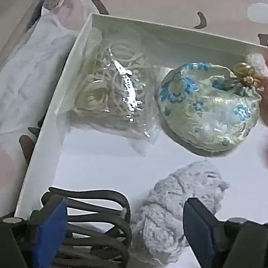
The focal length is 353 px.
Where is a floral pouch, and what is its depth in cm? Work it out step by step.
Location: (209, 110)
Opposite edges: (166, 75), (244, 138)
Size in the image = √((244 - 166)² + (138 - 75)²) = 100 px
Physical size ≈ 8.7 cm
Depth = focal length · physical size / size in the image = 353 · 8.7 / 100 = 30.7 cm
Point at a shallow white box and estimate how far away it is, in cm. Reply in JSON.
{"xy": [51, 119], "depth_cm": 24.2}
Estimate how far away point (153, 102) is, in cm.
29.7
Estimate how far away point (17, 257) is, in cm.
8.0
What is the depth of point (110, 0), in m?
0.389
